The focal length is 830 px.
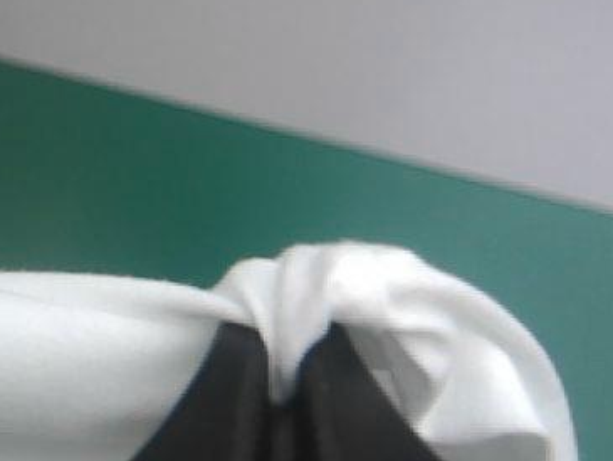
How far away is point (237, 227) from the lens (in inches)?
25.52

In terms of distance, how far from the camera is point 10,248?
0.63 metres

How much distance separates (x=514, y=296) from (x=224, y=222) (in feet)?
0.74

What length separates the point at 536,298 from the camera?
2.047ft

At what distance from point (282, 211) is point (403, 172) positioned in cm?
10.8

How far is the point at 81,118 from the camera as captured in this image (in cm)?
71.0

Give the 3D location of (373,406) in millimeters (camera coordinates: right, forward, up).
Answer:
(7, 94, -19)

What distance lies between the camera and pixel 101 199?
0.66m

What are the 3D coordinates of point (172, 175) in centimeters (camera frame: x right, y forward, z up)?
(-11.0, 67.5, 4.5)

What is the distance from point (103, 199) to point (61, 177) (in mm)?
44

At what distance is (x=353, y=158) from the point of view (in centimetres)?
69.4

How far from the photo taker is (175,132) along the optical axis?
27.61 inches

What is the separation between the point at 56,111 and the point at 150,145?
96mm

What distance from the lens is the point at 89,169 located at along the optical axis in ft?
2.23

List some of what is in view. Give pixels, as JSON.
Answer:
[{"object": "T-shirt", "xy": [336, 285]}]
